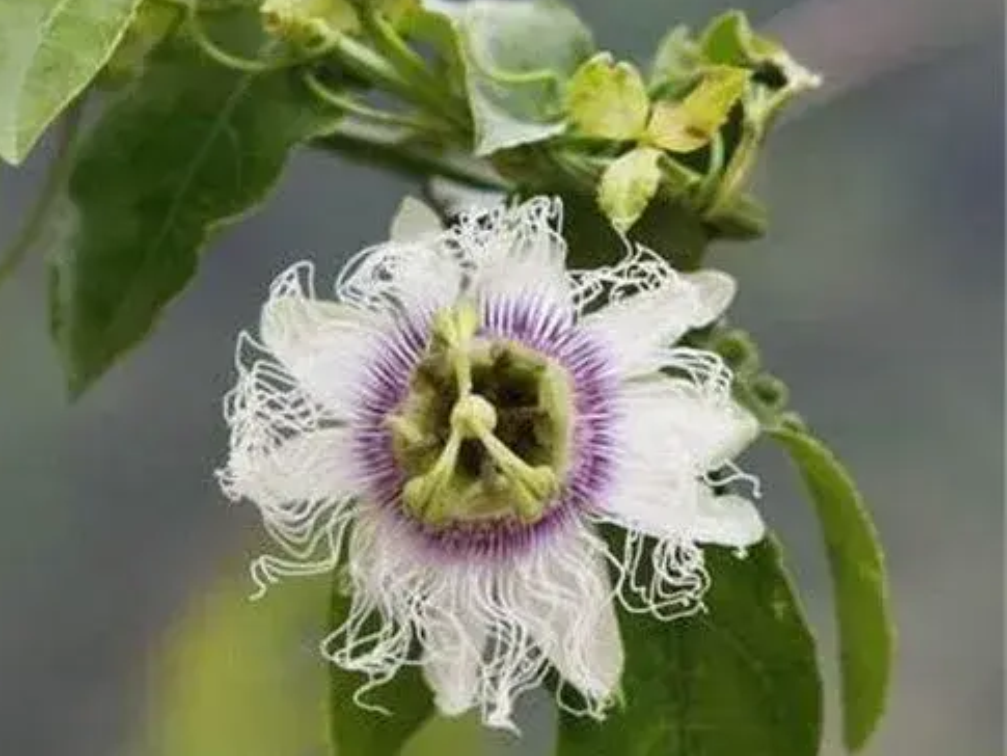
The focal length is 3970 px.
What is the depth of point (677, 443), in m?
0.47
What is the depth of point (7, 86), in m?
0.45
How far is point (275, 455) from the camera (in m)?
0.48
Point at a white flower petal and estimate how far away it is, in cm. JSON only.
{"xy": [574, 611], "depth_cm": 47.3}
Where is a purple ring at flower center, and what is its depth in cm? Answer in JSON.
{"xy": [584, 424], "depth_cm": 47.9}
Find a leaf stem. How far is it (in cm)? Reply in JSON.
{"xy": [42, 200], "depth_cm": 58.0}
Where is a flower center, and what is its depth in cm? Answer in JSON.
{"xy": [480, 428], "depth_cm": 46.1}
